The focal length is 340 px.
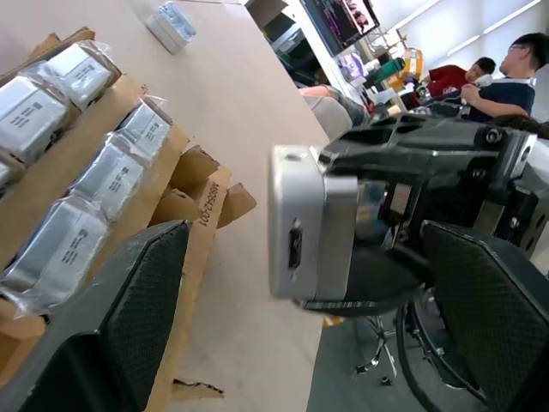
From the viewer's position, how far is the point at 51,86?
0.161m

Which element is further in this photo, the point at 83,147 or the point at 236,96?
the point at 236,96

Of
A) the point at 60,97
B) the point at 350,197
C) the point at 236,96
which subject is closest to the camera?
the point at 350,197

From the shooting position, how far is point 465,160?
11.6cm

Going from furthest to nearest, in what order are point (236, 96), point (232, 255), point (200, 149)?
point (236, 96) → point (232, 255) → point (200, 149)

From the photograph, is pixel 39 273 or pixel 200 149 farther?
pixel 200 149

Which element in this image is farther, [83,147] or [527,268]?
[83,147]

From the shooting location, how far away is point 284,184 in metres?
0.091

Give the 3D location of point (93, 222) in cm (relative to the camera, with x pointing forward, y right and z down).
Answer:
(14.6, -7.8, 0.6)

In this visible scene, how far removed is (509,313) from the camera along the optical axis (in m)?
0.065

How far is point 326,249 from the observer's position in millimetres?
98

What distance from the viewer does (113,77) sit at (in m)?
0.203

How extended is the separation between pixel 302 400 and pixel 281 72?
0.550 metres

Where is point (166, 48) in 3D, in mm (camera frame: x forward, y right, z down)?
(344, -110, -165)

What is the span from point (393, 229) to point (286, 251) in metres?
0.062

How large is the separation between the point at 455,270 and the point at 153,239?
75 millimetres

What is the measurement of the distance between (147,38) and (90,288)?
330mm

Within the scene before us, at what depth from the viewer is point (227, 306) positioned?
254 millimetres

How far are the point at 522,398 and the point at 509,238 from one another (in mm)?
69

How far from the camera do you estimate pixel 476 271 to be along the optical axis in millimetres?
76

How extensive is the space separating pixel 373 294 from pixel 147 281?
78 mm

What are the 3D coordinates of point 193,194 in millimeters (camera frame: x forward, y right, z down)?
(240, -57, -10)

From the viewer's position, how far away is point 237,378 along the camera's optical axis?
232mm
